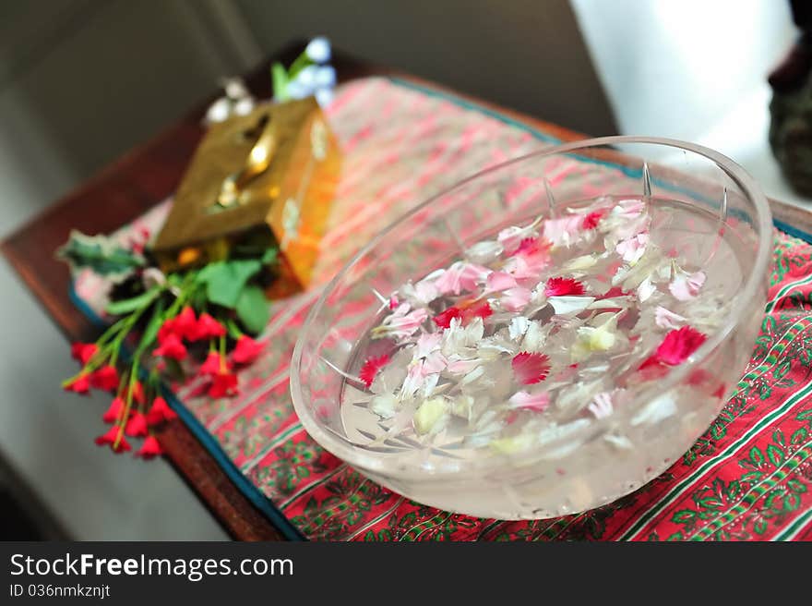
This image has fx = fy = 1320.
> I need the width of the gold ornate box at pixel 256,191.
162 mm
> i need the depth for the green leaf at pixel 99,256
967 mm
